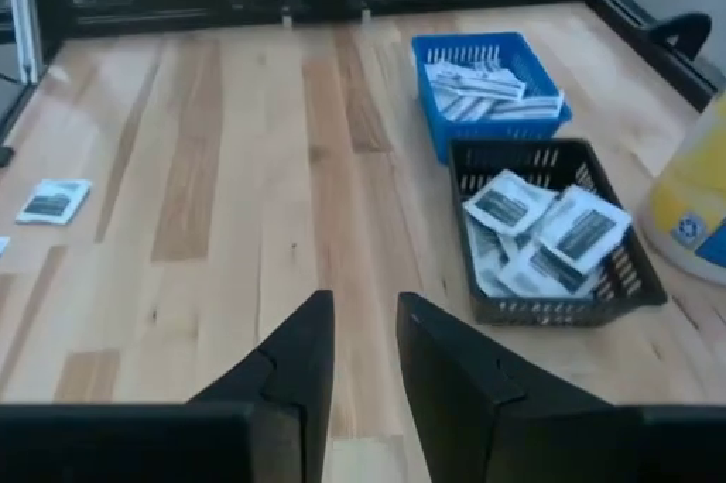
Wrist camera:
estimated width of the white packet located at (584, 230) (centimetres):
4.7
real distance the white packet located at (584, 230) to the black tray located at (555, 163) (centimetres):
7.8
depth of the white packet located at (584, 230) (centimetres):
31.3
